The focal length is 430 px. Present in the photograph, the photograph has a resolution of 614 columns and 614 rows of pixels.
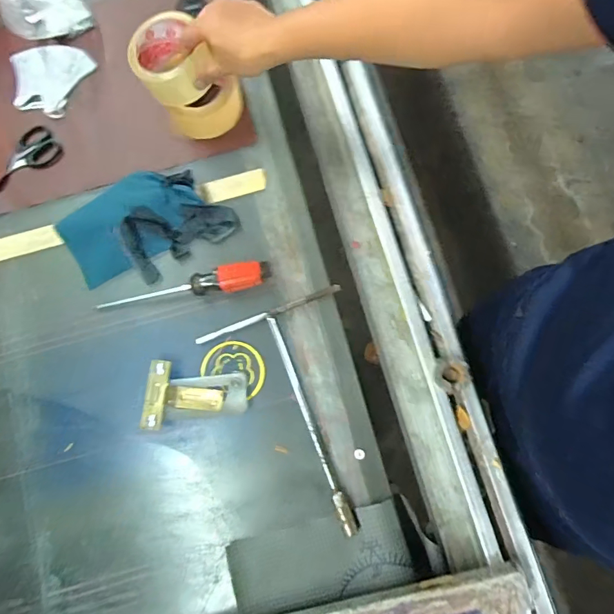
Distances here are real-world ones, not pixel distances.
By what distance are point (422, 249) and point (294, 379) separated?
0.24 m

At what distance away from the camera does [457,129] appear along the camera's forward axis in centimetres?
144.1

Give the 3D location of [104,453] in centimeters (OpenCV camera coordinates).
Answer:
(-24.9, 18.1, 52.9)

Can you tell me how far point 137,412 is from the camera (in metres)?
0.54

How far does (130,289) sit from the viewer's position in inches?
22.71

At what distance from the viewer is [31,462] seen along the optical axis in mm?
537

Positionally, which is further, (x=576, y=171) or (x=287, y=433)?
(x=576, y=171)

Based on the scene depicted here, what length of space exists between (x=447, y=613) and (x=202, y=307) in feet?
1.47

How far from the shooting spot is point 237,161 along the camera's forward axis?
62.0cm

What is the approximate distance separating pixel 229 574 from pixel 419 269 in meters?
0.44

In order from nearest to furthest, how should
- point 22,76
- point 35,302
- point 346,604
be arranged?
1. point 346,604
2. point 35,302
3. point 22,76

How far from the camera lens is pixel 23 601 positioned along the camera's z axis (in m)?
0.50

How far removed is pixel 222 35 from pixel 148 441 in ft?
1.56

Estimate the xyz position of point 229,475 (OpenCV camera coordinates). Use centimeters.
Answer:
(-9.6, 20.9, 53.3)

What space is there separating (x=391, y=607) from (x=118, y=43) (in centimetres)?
83.9

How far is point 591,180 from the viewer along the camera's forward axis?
4.675 feet

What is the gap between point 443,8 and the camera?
0.31 metres

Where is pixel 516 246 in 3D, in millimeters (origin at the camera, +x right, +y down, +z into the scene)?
(692, -201, 1421)

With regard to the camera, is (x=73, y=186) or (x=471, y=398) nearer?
(x=471, y=398)

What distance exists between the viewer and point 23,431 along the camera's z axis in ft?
1.80

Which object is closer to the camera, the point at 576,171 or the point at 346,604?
the point at 346,604

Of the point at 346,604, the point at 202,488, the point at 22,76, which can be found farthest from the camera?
the point at 22,76

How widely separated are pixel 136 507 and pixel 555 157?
1576 millimetres
